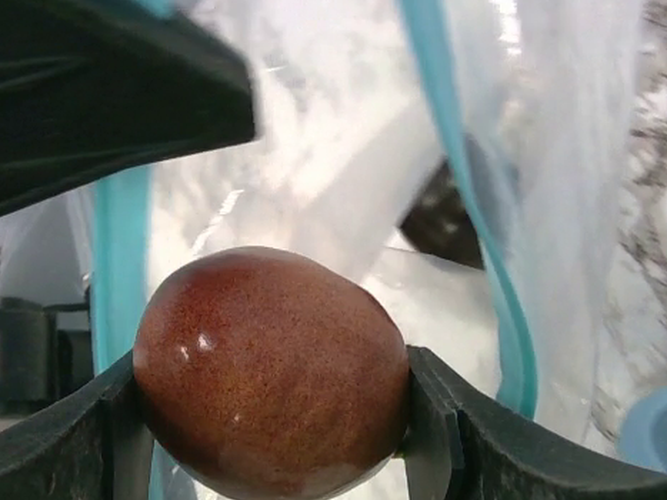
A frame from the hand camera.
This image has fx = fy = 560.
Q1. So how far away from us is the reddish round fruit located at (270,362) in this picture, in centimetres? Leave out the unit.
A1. 10.4

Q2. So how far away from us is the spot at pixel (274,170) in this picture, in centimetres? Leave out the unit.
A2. 41.0

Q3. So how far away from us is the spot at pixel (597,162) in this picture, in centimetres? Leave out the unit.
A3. 26.9

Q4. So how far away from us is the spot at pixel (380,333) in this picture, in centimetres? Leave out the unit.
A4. 11.7

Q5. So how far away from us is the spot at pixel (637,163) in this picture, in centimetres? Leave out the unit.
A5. 25.8

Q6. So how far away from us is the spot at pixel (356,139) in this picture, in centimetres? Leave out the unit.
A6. 36.5

